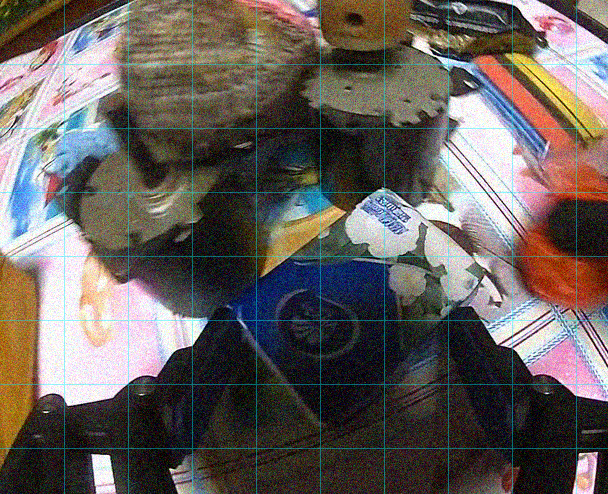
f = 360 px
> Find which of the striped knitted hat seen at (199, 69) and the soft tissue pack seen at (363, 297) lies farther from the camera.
the soft tissue pack
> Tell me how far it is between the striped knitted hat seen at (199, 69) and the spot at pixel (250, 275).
0.084m
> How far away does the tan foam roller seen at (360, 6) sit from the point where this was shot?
0.096m
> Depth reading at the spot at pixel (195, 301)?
0.131m
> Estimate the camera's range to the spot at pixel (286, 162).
0.180m
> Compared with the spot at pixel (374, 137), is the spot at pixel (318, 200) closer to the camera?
no
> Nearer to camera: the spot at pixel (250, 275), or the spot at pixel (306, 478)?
the spot at pixel (306, 478)
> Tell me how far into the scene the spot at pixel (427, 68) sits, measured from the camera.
0.125m
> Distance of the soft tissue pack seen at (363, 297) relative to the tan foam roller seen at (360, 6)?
0.094m
